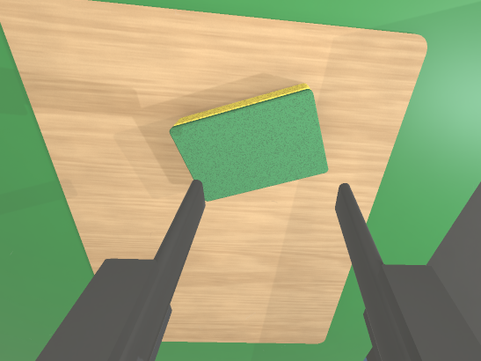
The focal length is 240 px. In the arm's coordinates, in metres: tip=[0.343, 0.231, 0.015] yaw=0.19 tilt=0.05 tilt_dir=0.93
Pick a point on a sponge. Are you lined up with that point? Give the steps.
Sponge: pixel (253, 143)
Going straight down, the gripper lands at: (268, 141)
Error right in the picture ≈ -0.011 m
Error up in the picture ≈ -0.002 m
Picture right, in the arm's axes = (cos(yaw), sin(yaw)) = (cos(0.19), sin(0.19)) = (0.982, 0.189)
Picture up, in the arm's axes = (-sin(yaw), cos(yaw)) = (-0.189, 0.982)
Move = error right × picture right + error up × picture up = -0.011 × (0.982, 0.189) + (-0.002) × (-0.189, 0.982) = (-0.010, -0.004) m
Goal = tip + move = (0.343, 0.231) + (-0.010, -0.004) = (0.333, 0.227) m
Length of the move = √((-0.010)² + (-0.004)²) = 0.011 m
Lined up (within 0.02 m)? 0.011 < 0.02, so yes
